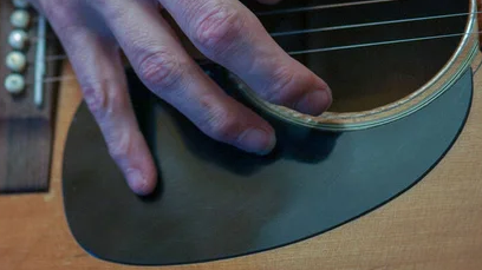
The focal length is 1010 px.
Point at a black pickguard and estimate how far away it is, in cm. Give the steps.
Pixel: (243, 185)
Edges: (66, 210), (453, 143)
Size in pixels = √((453 - 66)² + (210 - 143)²) = 393 px
Real size ≈ 17.9 cm
Distance from the camera = focal length · real size / size in pixels = 1010 · 17.9 / 393 = 46.0 cm
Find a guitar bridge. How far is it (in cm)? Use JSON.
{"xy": [19, 93], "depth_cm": 49.8}
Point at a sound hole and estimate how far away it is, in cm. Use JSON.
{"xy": [372, 19], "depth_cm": 52.7}
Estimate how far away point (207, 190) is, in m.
0.468
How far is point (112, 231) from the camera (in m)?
0.468
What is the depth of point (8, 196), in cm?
48.3
